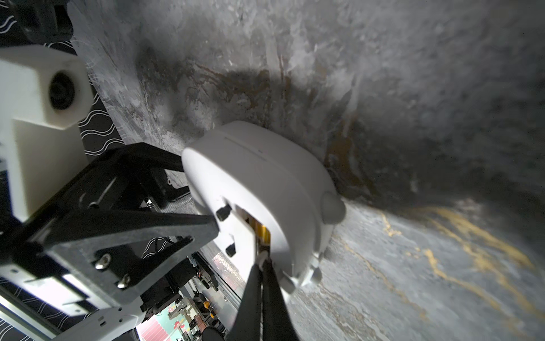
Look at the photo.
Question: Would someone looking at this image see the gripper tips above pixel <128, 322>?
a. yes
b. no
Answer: a

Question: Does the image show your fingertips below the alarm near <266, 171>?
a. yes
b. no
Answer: a

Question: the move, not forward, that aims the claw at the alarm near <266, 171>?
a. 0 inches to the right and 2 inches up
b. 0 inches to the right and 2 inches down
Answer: a

